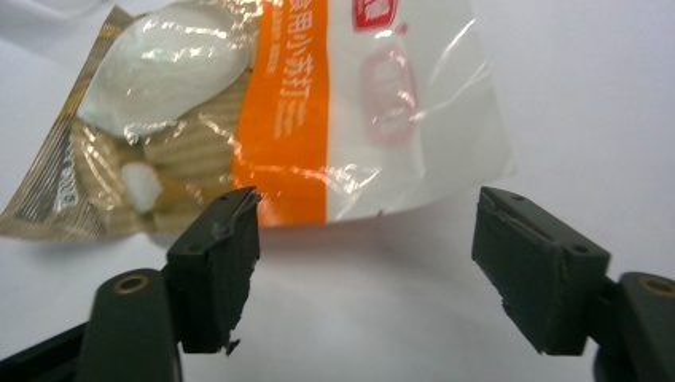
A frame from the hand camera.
> bag visible? Write 1 for yes and 0 for no.
1
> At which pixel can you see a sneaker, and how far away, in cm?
I'd need a view that shows the sneaker, and this one doesn't.
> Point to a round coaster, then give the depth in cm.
No round coaster in view, so I can't say.
